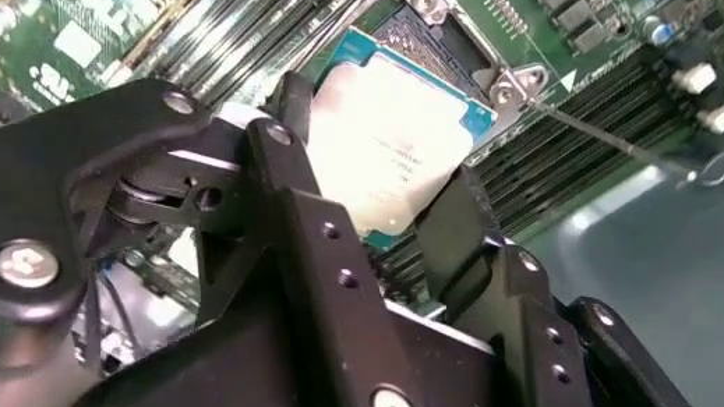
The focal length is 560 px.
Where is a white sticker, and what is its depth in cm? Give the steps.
Location: (76, 43)
Endpoints: (62, 32), (93, 59)
Size in pixels = √((93 - 62)² + (59 - 32)²) = 41 px
True size ≈ 1.4 cm
Distance from the camera = focal length × true size / size in pixels = 560 × 1.4 / 41 = 19.1 cm
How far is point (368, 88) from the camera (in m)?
0.136
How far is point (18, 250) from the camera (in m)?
0.062
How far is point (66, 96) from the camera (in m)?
0.212
